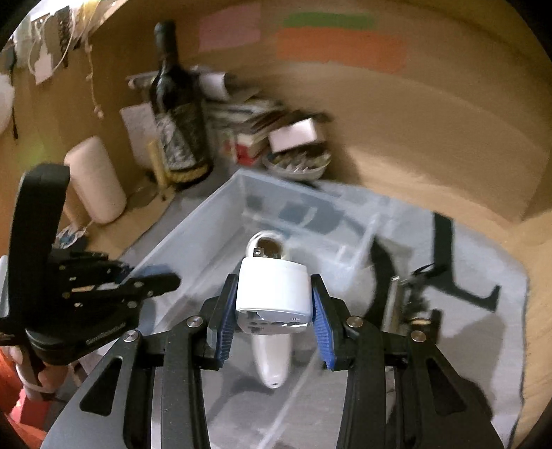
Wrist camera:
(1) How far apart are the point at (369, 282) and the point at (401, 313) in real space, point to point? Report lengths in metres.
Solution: That's roughly 0.052 m.
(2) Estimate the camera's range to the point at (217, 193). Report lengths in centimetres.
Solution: Its depth is about 22.1 cm.
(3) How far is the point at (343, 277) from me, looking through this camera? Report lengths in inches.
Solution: The point at (343, 277) sits about 9.0 in away.
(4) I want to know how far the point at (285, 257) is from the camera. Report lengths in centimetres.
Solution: The depth is 20.7 cm.
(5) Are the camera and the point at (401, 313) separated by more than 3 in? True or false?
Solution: true
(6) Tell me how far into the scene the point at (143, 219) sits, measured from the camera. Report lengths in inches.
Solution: Depth: 12.7 in.
